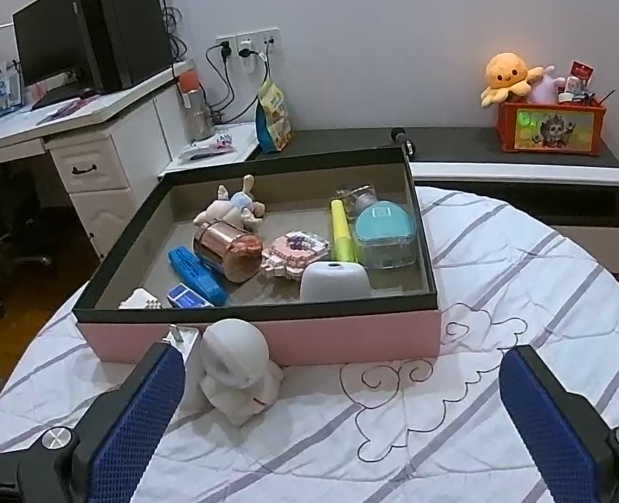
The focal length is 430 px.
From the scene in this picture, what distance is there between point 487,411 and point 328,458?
4.07 inches

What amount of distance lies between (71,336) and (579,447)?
40.7cm

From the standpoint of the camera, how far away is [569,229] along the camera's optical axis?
41.82 inches

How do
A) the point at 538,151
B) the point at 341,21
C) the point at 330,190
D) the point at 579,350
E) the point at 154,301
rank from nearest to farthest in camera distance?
the point at 579,350
the point at 154,301
the point at 330,190
the point at 538,151
the point at 341,21

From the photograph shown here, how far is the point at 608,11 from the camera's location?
3.157 feet

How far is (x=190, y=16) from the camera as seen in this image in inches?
53.55

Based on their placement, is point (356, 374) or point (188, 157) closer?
point (356, 374)

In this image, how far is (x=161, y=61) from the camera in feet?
4.44

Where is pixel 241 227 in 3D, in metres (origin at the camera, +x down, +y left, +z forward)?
(-0.024, 0.069, 0.432)

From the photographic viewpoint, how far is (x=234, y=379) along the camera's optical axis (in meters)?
0.25

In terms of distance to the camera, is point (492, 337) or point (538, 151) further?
point (538, 151)

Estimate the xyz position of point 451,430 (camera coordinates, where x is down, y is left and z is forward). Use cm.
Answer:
(11.1, -8.5, 23.7)

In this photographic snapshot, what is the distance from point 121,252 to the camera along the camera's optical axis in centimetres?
38.2

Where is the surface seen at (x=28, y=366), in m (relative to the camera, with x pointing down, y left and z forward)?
(0.109, 0.265, 0.330)

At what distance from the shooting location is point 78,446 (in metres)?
0.07

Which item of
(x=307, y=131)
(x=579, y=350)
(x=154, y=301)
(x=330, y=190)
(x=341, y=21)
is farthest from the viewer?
(x=307, y=131)

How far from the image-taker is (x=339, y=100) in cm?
142.6

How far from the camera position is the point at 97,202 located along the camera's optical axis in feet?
4.20

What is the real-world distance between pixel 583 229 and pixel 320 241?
1.02 meters

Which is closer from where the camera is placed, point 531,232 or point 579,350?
point 579,350

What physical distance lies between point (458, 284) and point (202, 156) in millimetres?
1180

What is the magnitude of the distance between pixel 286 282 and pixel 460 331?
154mm

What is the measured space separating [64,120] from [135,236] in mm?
993
